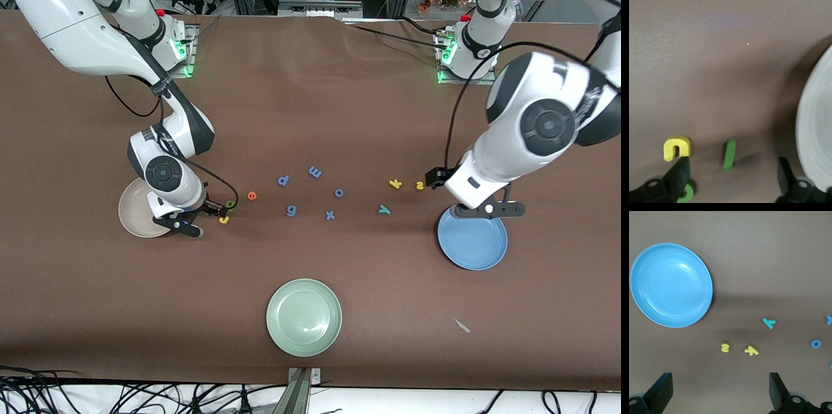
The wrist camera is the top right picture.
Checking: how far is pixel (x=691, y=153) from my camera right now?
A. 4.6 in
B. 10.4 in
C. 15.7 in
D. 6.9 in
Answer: D
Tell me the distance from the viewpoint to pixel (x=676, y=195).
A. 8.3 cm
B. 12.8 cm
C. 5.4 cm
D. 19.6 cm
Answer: B
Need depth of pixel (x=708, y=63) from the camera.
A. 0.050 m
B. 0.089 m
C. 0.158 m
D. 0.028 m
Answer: C
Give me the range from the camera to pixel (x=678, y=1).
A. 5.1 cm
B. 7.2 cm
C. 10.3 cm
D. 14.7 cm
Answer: D
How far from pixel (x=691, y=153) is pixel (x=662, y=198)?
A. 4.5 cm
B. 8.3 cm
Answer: B
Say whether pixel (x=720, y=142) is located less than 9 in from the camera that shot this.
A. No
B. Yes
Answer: B
